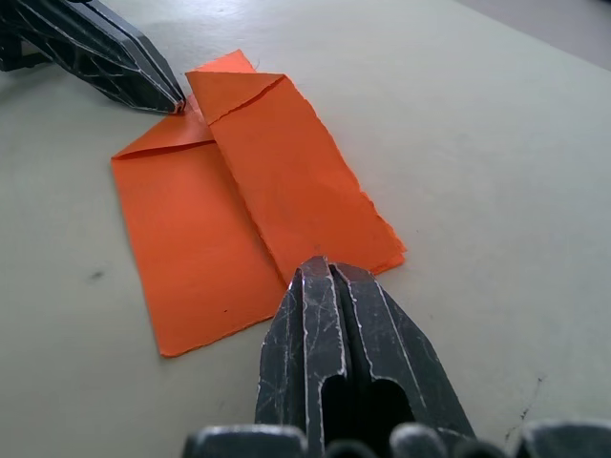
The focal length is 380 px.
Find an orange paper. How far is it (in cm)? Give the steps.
Position in the image: (232, 199)
Edge pixels: (130, 235), (337, 149)
Span in the image = sqrt((337 - 130)**2 + (235 - 149)**2) = 224 px
Actual span ~ 7.5 cm
Distance from the camera = focal length * actual span / span in the image = 380 * 7.5 / 224 = 12.7 cm
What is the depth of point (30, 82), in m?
0.168
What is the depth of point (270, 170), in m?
0.129
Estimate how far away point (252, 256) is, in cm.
11.4
